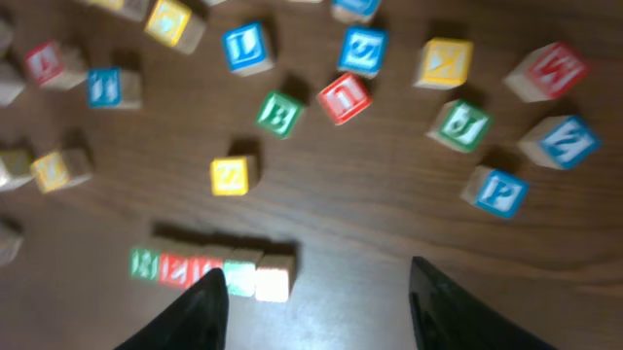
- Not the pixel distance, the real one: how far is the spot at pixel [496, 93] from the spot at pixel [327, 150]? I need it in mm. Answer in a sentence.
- The estimated distance from the spot at pixel [327, 150] to the spot at pixel [496, 93] is 147 millimeters.
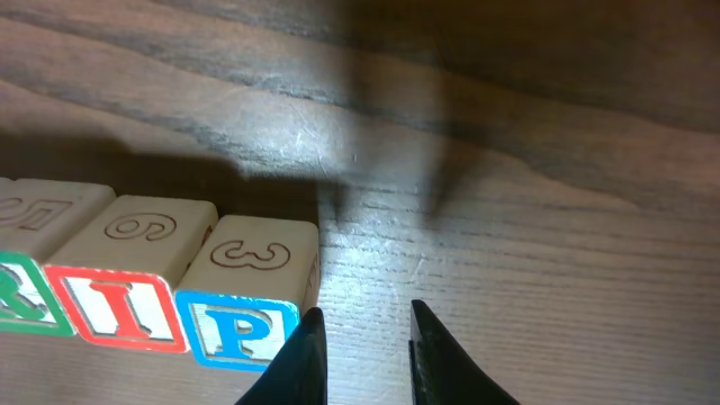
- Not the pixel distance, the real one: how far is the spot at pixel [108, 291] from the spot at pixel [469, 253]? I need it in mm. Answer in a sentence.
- The estimated distance from the spot at pixel [469, 253] to the spot at pixel [108, 291] is 96 millimeters.
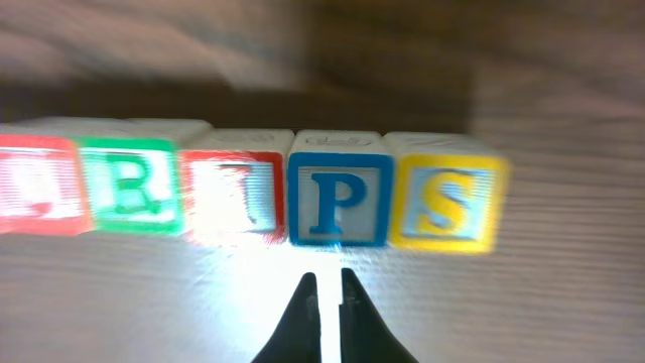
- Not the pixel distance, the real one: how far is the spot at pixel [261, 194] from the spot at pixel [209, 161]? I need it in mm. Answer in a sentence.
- The estimated distance from the spot at pixel [209, 161] to the spot at pixel [261, 194] is 18 millimeters.
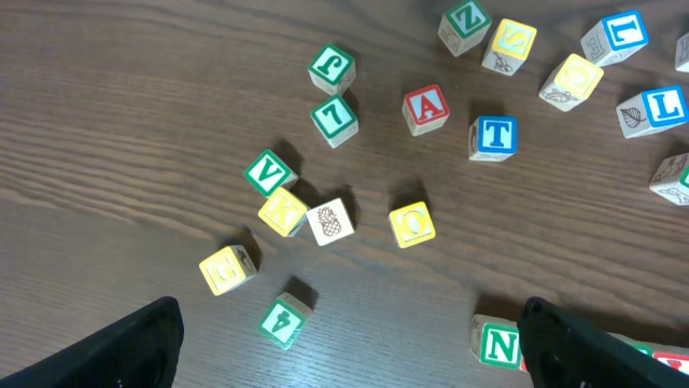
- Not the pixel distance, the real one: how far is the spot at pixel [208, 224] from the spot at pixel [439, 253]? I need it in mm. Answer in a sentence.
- The estimated distance from the spot at pixel [439, 253] to the spot at pixel [208, 224] is 208 millimeters.
